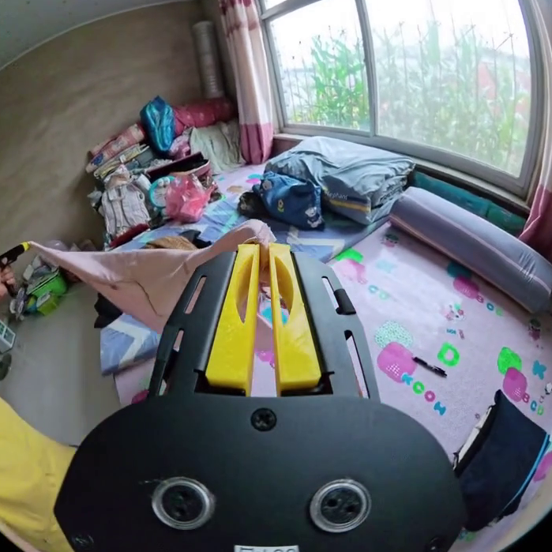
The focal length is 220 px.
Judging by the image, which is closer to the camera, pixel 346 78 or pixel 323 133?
pixel 346 78

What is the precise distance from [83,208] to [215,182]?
2215 mm

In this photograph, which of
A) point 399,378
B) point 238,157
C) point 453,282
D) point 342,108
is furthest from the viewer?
point 238,157

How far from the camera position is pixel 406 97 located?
1.344 meters

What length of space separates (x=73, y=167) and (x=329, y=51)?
3648 millimetres

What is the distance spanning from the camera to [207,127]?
8.199 ft

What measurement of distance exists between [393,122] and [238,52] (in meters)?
1.905

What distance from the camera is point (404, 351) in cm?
91.4

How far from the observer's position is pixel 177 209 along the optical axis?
170.1 cm

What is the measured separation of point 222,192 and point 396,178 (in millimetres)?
1628

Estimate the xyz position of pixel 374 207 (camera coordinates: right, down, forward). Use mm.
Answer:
(689, -455, 1401)

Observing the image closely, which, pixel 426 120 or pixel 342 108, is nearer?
pixel 426 120

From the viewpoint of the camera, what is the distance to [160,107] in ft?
6.505

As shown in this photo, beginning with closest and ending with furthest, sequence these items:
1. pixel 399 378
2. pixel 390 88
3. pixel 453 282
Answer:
1. pixel 399 378
2. pixel 453 282
3. pixel 390 88

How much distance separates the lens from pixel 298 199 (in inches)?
53.56

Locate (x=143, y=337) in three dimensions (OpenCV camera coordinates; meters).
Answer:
(-0.705, 0.352, 1.050)

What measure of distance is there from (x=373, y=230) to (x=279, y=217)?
26.05 inches

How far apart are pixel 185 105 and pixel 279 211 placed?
241.1 centimetres

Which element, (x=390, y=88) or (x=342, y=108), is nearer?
(x=390, y=88)

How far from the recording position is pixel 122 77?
1.737 m

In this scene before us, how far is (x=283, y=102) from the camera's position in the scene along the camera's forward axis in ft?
7.686

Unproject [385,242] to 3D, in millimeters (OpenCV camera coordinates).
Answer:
(754, -214, 1407)

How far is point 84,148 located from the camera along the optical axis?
201.9 cm
